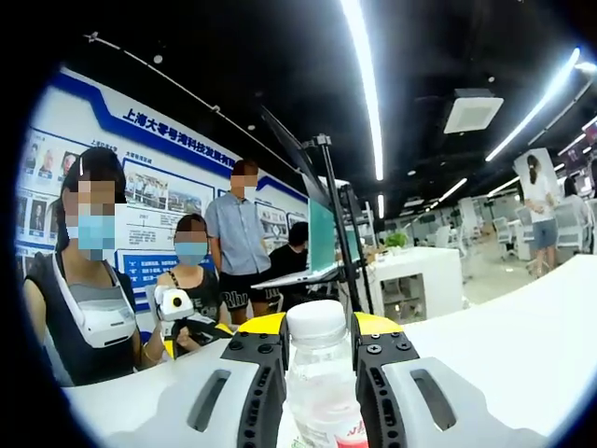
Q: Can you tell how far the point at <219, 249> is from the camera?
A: 1.250m
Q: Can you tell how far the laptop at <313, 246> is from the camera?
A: 0.663m
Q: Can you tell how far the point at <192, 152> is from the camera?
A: 1.712m
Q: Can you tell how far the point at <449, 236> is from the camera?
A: 2.113m
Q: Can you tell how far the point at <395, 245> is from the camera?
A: 2.797m
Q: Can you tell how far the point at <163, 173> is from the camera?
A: 1.350m
